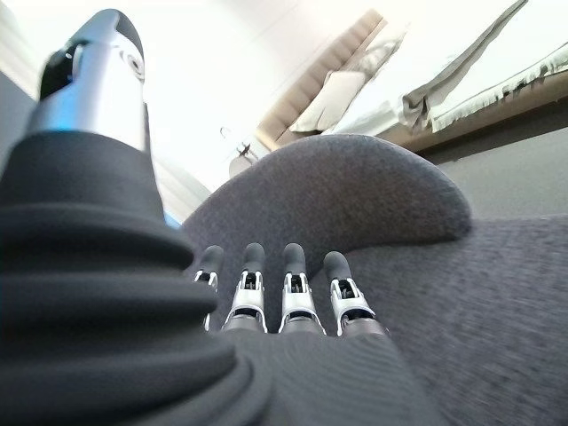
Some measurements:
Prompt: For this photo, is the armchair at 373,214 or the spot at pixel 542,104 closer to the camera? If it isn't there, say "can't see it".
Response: armchair at 373,214

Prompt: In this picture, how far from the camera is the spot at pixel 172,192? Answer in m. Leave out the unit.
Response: 1.91

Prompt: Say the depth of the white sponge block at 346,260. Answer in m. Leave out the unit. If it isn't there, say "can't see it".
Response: can't see it

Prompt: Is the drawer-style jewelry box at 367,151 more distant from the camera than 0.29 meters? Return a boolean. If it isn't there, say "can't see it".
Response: can't see it

